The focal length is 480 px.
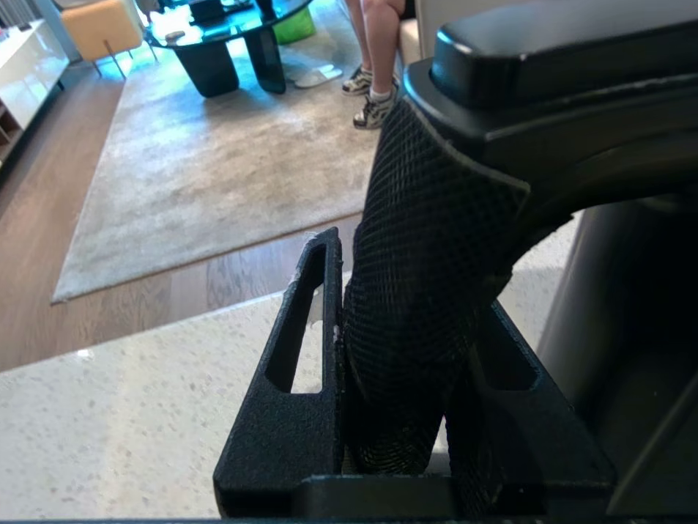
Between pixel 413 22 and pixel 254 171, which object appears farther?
pixel 254 171

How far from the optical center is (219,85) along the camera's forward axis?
276.5cm

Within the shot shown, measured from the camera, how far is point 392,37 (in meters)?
1.881

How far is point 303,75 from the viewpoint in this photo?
2.758m

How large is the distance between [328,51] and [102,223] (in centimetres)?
176.3

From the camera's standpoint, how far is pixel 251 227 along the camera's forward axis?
5.972ft

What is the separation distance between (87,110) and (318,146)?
1.916m

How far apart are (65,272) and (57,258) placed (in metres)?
0.124

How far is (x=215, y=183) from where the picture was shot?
2.097 metres

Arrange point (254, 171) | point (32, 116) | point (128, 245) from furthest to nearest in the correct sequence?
point (32, 116) > point (254, 171) > point (128, 245)

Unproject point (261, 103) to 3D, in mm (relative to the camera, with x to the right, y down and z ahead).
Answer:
(-494, -890, 2617)

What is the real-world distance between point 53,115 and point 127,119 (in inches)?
29.56

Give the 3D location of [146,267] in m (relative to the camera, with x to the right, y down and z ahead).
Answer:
(-0.774, 0.021, 1.765)

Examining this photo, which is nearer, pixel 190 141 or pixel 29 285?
pixel 29 285

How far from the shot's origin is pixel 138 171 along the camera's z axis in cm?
232.6

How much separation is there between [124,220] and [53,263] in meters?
0.329

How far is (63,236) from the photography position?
6.668 ft

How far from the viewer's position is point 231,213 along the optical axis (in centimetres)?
191.1

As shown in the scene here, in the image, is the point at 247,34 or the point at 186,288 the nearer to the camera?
the point at 186,288

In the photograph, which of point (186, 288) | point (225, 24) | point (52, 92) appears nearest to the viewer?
point (186, 288)

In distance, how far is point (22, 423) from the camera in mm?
278

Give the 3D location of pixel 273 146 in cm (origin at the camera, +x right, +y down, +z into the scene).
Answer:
(-36.5, -55.2, 223.2)

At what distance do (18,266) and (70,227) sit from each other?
263 mm
